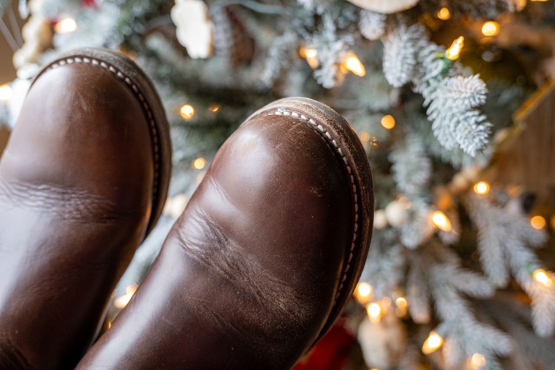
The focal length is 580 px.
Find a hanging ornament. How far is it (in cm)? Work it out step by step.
Position in the image: (231, 36)
Edge pixels: (218, 7), (243, 63)
Apparent span = √((243 − 218)² + (63 − 7)²) = 61 px
Actual span ≈ 7.0 cm
Distance from the camera = focal length × actual span / apparent span = 580 × 7.0 / 61 = 66.6 cm
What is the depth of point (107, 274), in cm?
47.1
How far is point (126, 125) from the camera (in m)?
0.455
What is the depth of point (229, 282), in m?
0.425
